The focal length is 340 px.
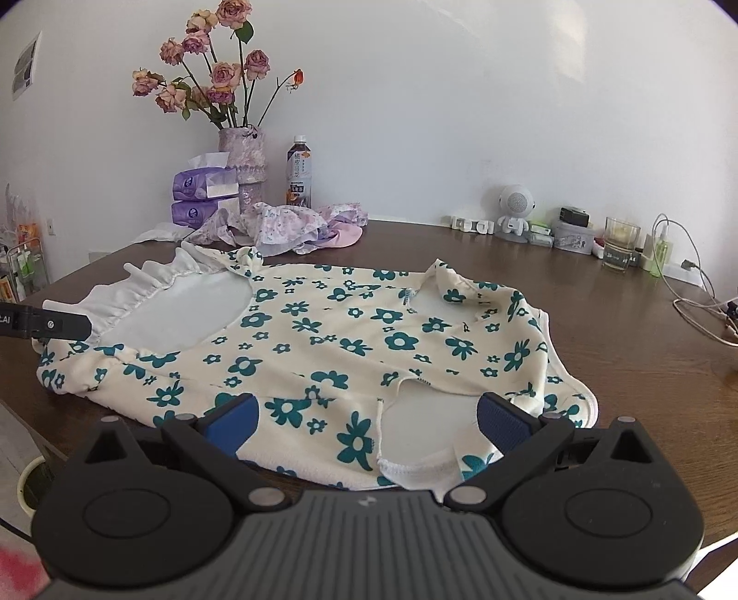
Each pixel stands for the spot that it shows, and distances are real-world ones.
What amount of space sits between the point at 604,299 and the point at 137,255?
2.700 ft

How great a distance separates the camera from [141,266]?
49.4 cm

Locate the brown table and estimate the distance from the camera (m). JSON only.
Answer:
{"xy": [623, 333], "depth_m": 0.351}

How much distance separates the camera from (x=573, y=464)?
7.3 cm

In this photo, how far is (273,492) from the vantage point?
0.187 ft

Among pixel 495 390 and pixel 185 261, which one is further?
pixel 185 261

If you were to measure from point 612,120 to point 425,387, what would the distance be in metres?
0.886

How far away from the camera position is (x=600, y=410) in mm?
227

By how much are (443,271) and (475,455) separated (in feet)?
0.815

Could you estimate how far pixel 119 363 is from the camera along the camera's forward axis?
0.233 meters

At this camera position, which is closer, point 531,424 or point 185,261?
point 531,424

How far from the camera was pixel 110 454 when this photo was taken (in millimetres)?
65

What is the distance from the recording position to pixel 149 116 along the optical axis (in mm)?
842

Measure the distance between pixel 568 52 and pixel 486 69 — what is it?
23.8 centimetres

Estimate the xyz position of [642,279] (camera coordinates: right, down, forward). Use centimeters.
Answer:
(59.7, -6.9, 57.5)

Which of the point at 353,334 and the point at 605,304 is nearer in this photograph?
the point at 353,334

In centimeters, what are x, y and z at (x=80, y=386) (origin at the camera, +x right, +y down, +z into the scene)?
(-22.4, 5.9, 19.6)

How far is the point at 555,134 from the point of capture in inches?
26.84

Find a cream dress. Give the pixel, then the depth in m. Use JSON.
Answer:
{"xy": [323, 333], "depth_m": 0.321}
